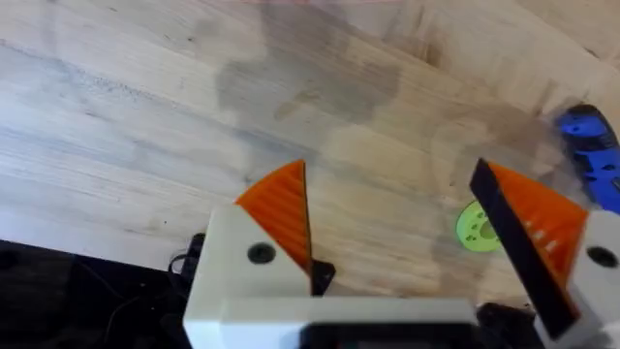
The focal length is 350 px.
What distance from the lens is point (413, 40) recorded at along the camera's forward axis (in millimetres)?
372

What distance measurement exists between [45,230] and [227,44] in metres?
0.29

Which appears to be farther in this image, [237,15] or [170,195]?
[170,195]

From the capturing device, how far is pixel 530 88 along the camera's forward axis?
0.41 meters

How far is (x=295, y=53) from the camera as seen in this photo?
14.10 inches

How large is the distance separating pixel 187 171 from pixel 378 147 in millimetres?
219

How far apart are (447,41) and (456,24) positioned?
0.060ft

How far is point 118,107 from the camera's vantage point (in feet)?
1.15

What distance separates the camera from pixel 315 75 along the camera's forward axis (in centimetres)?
36.9

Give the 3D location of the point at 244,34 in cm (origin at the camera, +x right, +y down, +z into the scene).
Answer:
(-6.1, -13.9, 34.2)

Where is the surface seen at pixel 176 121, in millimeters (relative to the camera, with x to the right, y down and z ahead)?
(-136, -59, 367)

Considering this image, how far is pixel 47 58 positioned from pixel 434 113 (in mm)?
395

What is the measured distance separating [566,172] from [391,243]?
25.1 centimetres

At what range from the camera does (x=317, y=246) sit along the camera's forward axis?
45.6 centimetres

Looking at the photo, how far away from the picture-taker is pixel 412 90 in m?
0.39

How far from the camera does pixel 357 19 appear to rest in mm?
356

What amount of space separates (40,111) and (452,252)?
1.698 ft

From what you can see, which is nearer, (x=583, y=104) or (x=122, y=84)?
(x=122, y=84)

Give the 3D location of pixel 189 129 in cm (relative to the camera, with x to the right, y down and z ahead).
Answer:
(-12.4, -5.1, 37.2)

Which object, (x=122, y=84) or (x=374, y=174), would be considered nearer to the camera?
(x=122, y=84)

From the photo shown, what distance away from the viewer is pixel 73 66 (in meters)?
0.33
